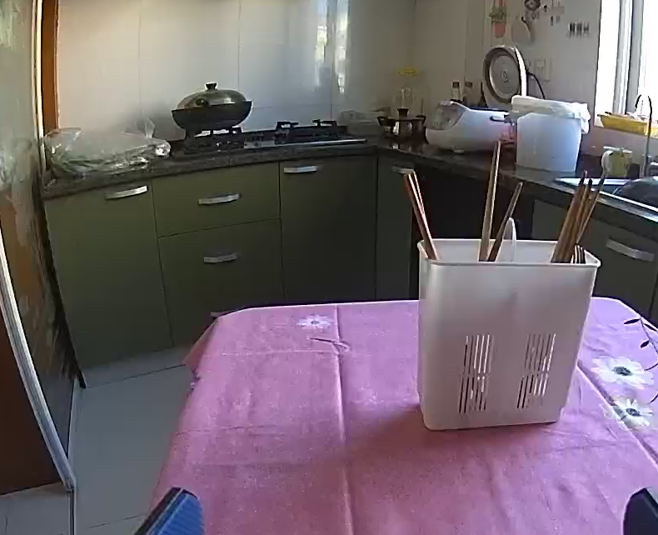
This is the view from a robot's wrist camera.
**Question:** How much deeper does the surface at 160,17 sit in the image than the surface at 18,101? Give it in feet. Reply in plain English.
**Answer:** 2.0ft more distance.

**Question:** What's the depth of the surface at 114,96 in this frame? Give it in feet. Reply in plain English.
**Answer:** It's about 6.7ft away.

**Question:** Tell me which of the surface at 605,88 and the surface at 341,138 sits nearer to the lens. Reply in plain English.
**Answer:** The surface at 605,88 is nearer the lens.

**Question:** depth from camera for the surface at 606,92
Give it in feet. Reply in plain English.
**Answer:** 5.2ft from the camera.

**Question:** Could you work out the distance between the surface at 114,96 and the surface at 18,101? Give it in feet. Reply in plain English.
**Answer:** Close to 2.2ft.

